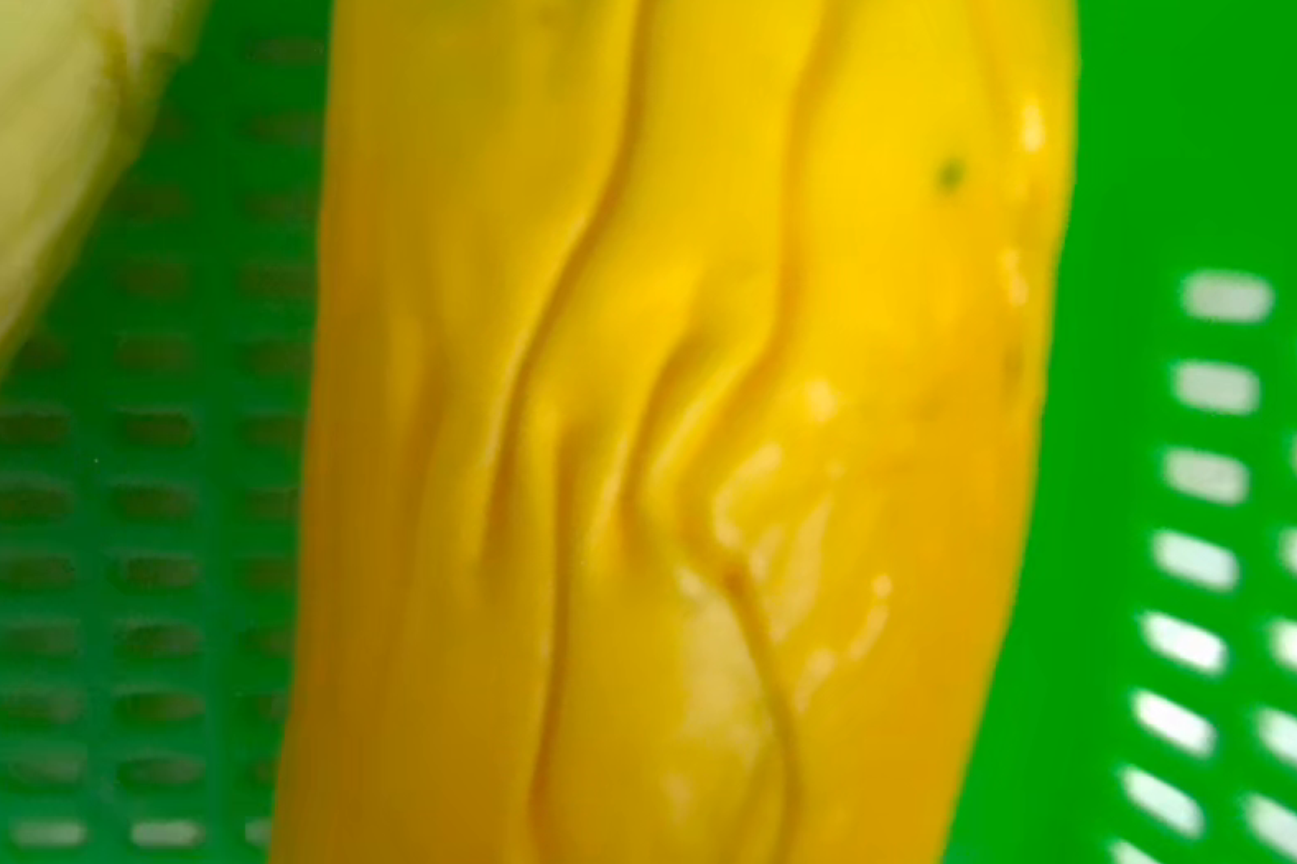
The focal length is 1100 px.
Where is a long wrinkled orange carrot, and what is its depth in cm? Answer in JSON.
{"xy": [678, 413], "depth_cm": 5.6}
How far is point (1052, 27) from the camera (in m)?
0.061
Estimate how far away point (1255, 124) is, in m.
0.088
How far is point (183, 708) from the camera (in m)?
0.110
